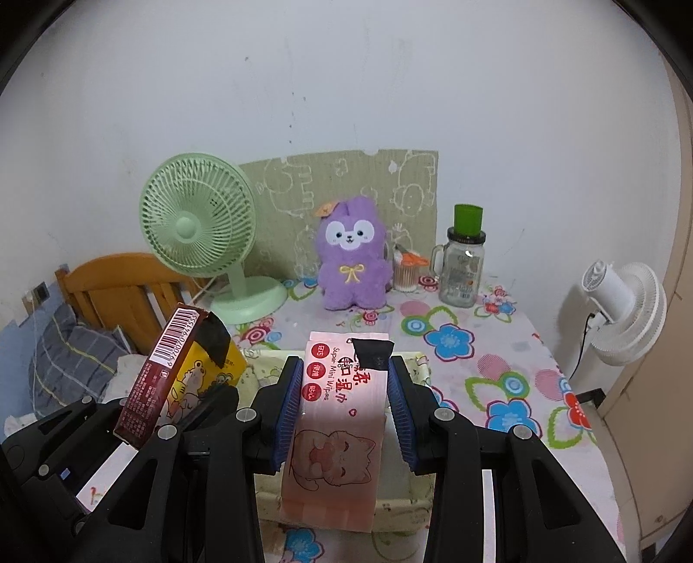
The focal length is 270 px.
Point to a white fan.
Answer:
(623,307)

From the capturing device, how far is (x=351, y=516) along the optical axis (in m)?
0.082

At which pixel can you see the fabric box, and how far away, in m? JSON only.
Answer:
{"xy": [402, 502], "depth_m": 0.127}

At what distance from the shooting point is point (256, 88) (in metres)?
0.413

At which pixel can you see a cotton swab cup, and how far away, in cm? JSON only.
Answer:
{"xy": [406, 270], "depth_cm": 51.4}

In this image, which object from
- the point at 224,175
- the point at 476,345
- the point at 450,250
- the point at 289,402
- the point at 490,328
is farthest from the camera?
the point at 450,250

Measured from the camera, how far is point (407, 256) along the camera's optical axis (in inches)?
19.57

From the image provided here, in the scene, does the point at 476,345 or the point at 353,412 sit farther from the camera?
the point at 476,345

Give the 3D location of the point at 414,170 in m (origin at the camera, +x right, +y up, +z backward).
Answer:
(0.143, 0.258, -0.491)

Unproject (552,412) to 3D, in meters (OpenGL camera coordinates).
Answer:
(0.272, -0.151, -0.246)

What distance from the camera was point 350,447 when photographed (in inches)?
3.78

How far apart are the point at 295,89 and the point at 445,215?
41.6 centimetres

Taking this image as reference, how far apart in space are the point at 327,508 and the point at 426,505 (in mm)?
82

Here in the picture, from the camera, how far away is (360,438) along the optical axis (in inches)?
3.85

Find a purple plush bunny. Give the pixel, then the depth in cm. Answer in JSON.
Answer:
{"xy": [353, 260], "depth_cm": 47.0}

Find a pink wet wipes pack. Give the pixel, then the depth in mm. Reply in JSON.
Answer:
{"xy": [338, 433], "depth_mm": 100}

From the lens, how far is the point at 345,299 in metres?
0.483

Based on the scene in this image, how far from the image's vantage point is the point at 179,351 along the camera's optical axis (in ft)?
0.318

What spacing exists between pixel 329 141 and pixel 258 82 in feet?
0.702

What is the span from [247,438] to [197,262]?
1.287 ft

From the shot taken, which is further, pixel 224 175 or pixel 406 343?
pixel 406 343

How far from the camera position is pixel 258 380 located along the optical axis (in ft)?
0.918
